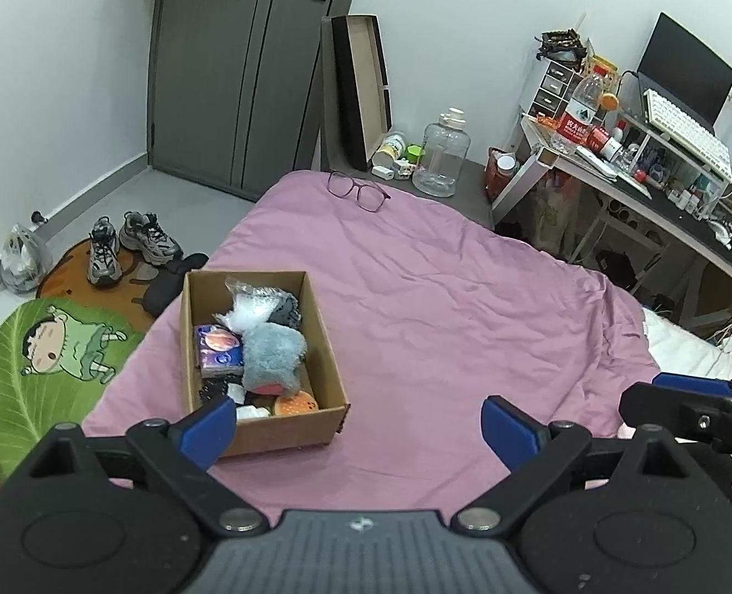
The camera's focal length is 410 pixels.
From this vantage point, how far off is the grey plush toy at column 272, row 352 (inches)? Maybe 16.6 in.
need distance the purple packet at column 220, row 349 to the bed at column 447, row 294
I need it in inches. approx 15.7 in
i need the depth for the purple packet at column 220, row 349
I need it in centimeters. 47.2 cm or so.
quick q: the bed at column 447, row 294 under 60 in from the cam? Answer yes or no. Yes
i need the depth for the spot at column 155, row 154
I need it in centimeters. Close to 161.3 cm.
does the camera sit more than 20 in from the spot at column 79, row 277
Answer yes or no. Yes
